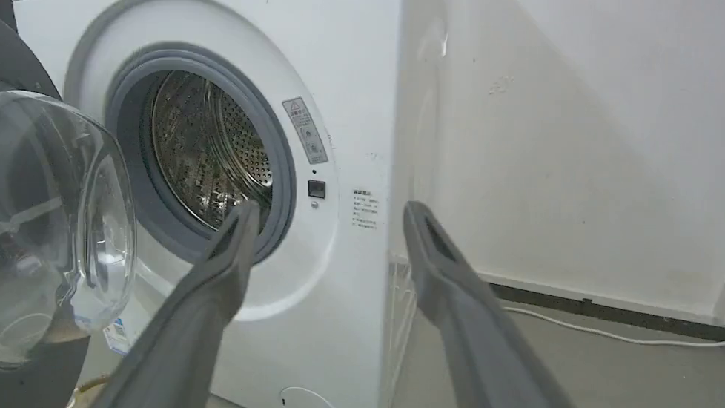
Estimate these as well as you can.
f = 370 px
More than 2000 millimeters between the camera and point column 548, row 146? no
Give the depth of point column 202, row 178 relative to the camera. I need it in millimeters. Close to 728 millimeters.
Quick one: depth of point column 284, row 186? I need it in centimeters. That's 45.8 centimeters.
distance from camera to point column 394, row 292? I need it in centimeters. Approximately 49.2 centimeters.
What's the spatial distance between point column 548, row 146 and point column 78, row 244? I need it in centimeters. Estimated: 86.7 centimeters.
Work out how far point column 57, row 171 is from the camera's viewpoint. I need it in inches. I'd say 13.2 inches.
